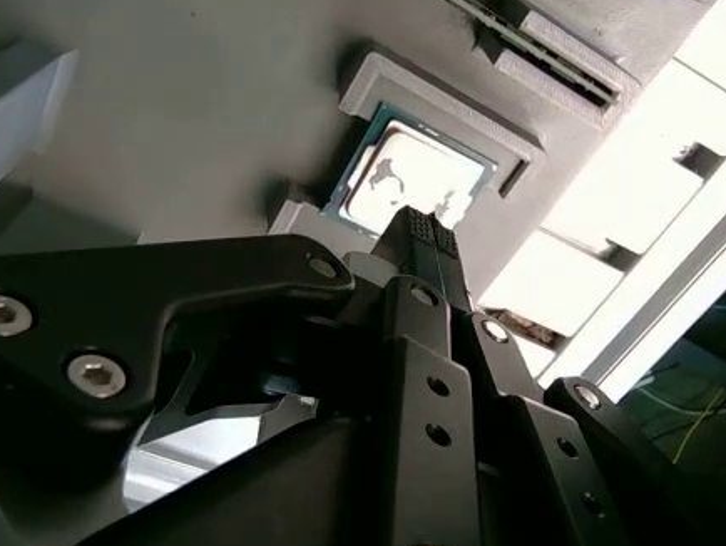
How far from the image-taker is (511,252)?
21.5cm

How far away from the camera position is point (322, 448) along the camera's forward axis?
0.273 ft

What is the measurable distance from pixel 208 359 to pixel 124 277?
20 millimetres

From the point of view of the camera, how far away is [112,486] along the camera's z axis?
7.2cm

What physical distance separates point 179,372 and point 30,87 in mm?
108

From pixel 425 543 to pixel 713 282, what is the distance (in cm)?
20.0

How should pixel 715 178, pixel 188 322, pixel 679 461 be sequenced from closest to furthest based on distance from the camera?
1. pixel 188 322
2. pixel 715 178
3. pixel 679 461

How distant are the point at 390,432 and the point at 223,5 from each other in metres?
0.135

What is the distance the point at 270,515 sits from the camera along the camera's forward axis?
7.0 cm

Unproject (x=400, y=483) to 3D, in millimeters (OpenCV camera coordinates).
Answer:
(4, 23, 72)

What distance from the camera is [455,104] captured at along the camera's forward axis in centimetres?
18.0

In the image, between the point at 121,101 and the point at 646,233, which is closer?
the point at 121,101

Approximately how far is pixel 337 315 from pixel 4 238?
11.8cm

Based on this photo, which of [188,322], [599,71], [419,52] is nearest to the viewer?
[188,322]

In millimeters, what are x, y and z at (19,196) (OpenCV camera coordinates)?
(-104, -23, 203)

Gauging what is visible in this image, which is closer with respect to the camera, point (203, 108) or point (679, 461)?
point (203, 108)

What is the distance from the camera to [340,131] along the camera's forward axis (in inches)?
7.59

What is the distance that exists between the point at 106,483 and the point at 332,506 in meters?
0.025

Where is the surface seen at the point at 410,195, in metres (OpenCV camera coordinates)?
(0.014, -0.022, 0.190)

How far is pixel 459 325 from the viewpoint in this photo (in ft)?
0.427

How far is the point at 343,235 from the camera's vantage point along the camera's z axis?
20.1 centimetres

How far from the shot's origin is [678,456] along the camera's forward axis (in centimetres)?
145.4

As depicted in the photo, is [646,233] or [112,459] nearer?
[112,459]
